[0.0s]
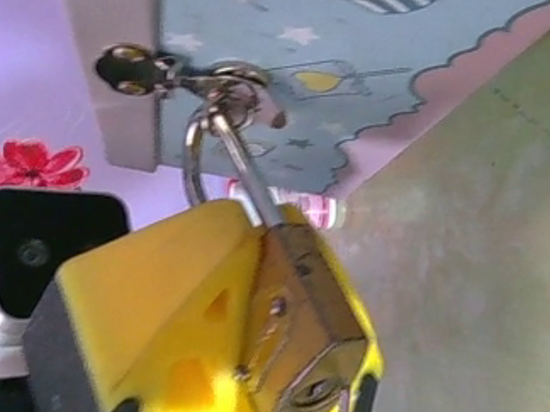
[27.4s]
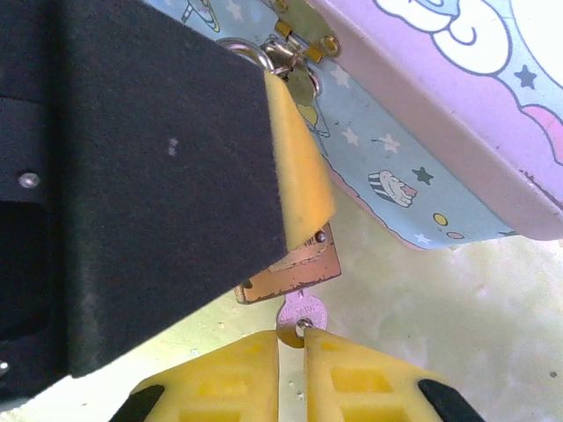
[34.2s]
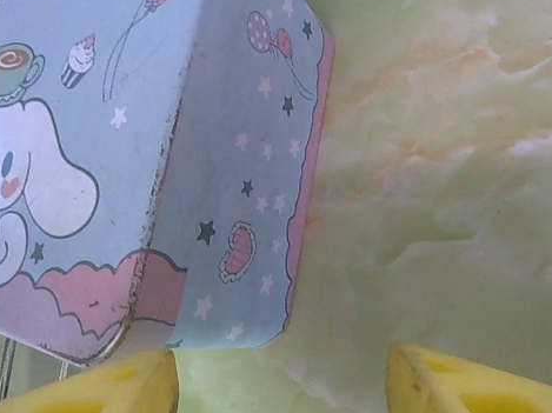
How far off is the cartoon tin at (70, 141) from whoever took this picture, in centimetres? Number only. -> 12
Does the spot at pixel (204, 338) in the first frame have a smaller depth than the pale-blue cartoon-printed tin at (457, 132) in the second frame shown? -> No
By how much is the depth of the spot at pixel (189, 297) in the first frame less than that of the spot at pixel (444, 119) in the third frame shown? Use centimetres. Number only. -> 4
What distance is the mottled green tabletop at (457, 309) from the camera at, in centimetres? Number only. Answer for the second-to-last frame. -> 14
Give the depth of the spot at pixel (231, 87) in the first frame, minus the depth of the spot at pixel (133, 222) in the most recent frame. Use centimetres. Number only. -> 4
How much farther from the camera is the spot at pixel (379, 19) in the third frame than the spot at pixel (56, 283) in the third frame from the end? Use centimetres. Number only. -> 4
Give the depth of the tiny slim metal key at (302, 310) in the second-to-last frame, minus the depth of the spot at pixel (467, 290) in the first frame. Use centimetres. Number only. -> -10
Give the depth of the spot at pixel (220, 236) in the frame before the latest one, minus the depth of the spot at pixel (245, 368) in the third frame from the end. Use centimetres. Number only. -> -6
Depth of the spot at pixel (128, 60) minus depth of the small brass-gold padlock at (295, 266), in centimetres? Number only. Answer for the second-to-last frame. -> -4
